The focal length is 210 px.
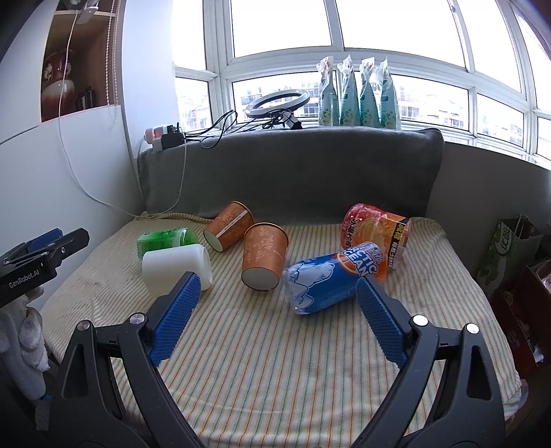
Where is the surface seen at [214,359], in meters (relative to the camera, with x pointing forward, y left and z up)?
(0.192, 0.070, -0.158)

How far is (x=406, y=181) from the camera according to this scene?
407mm

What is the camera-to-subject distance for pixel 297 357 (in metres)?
0.191

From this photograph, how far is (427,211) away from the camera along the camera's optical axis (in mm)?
423

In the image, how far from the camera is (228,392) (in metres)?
0.155

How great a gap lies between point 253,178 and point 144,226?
343 mm

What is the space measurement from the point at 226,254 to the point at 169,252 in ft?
0.398

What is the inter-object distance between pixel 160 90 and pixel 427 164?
3.019 feet

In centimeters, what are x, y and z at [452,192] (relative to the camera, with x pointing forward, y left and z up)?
(38.2, -42.6, 6.4)

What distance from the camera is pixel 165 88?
65.9cm

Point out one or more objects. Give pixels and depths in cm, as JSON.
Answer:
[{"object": "blue bottle pack", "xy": [325, 281], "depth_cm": 22.2}, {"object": "orange pack", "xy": [375, 231], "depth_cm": 27.6}]

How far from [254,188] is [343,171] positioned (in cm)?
20.8

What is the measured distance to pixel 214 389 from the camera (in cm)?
15.7

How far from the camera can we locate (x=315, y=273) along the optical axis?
225 millimetres

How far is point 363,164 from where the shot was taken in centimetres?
42.0

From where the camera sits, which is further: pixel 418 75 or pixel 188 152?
pixel 418 75

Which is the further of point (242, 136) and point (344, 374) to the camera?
point (242, 136)

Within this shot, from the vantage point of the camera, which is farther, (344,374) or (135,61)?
(135,61)
